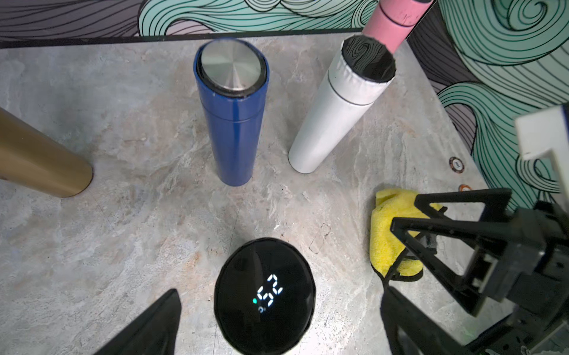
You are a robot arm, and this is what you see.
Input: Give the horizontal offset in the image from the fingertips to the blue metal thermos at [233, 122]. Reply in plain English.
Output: 1.7 inches to the left, roughly.
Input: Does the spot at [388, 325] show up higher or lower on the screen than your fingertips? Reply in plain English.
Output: In the frame, the spot at [388, 325] appears lower than the fingertips.
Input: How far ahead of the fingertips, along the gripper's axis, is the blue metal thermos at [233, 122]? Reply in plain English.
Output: It's 5.0 inches.
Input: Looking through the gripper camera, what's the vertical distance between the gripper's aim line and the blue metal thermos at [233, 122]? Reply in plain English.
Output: That's 2.0 inches up, gripper frame.
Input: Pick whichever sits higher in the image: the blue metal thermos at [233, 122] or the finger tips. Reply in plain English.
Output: In the image, the blue metal thermos at [233, 122] appears higher than the finger tips.
